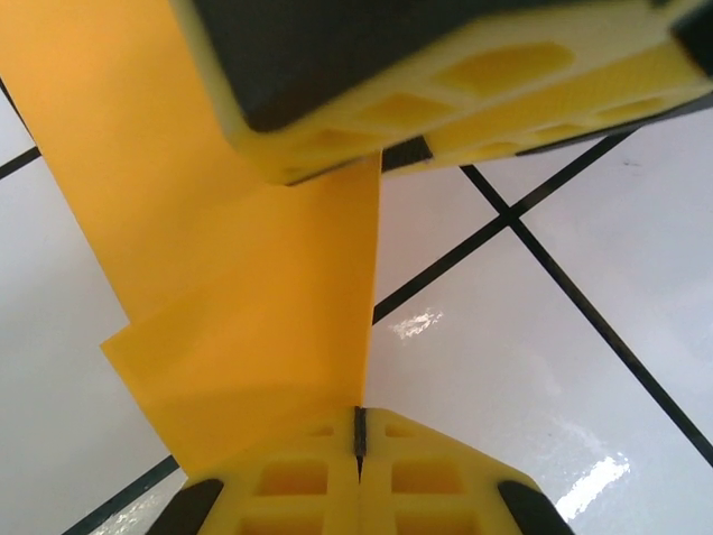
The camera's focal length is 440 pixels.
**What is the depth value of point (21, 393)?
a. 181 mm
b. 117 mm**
b

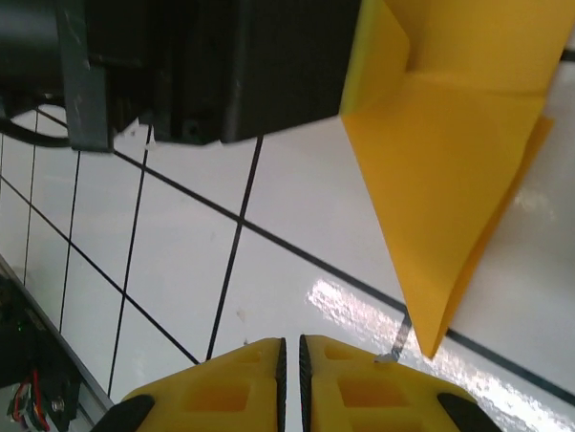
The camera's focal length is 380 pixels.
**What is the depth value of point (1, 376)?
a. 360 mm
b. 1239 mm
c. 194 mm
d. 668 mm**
a

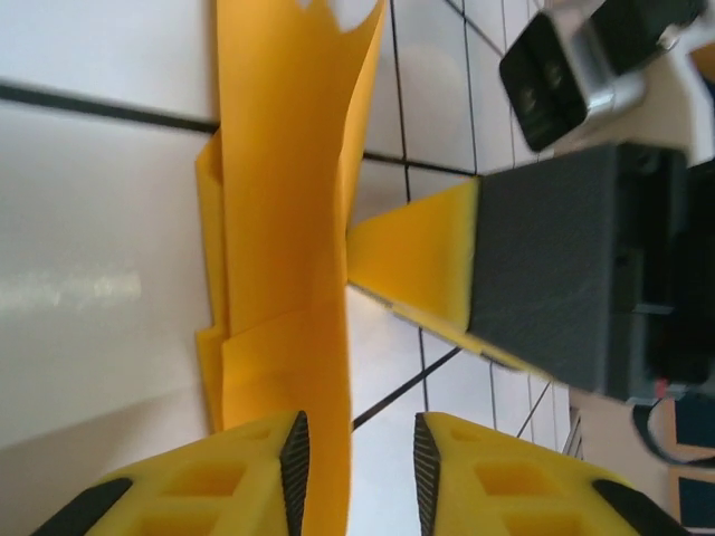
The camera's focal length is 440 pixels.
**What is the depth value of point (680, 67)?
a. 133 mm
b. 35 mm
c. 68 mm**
a

